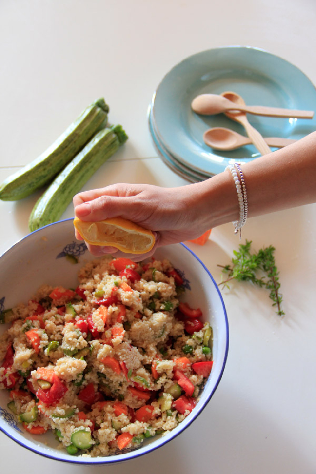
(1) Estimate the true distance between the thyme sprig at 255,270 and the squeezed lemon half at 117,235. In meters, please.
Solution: About 0.188 m, straight-line.
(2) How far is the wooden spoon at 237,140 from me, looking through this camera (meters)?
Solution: Depth: 0.675 m.
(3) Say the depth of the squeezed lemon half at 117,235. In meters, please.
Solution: Estimated at 0.518 m.
